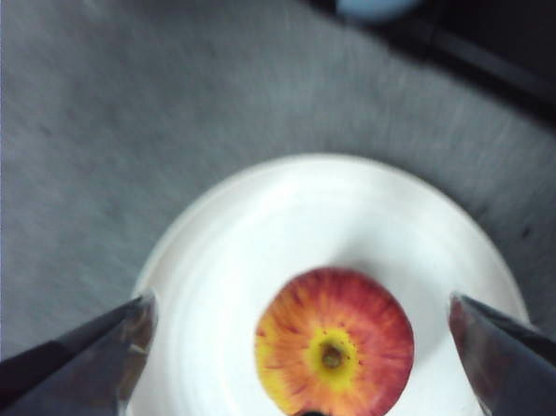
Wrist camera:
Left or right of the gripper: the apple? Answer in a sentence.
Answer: Relative to my fingers, the apple is on my right.
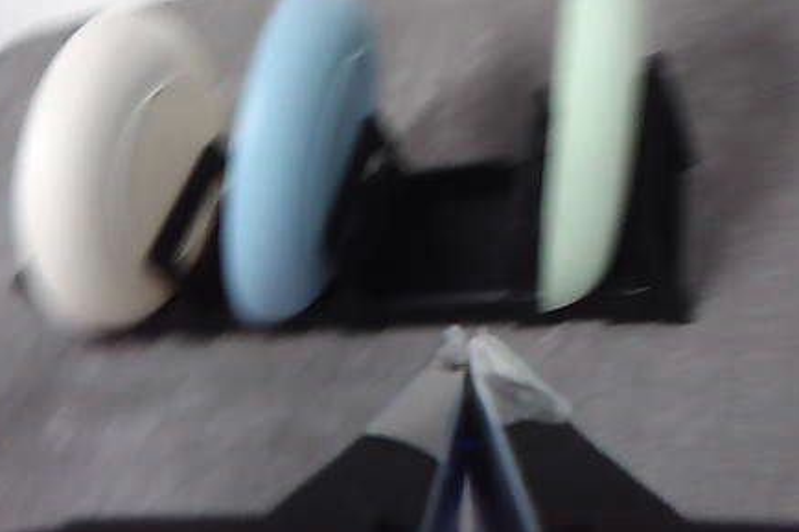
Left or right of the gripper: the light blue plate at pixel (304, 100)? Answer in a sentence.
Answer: Relative to my fingers, the light blue plate is on my left.
